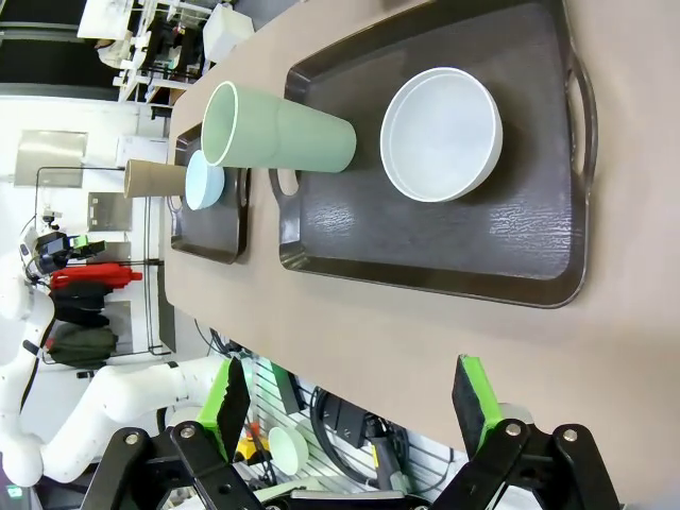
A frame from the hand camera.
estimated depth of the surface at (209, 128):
381 millimetres.
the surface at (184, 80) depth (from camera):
2748 millimetres.
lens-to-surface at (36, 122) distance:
2749 millimetres.
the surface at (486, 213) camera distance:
320 millimetres.
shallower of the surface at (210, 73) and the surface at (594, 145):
The surface at (594, 145).
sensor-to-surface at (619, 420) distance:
231 millimetres.
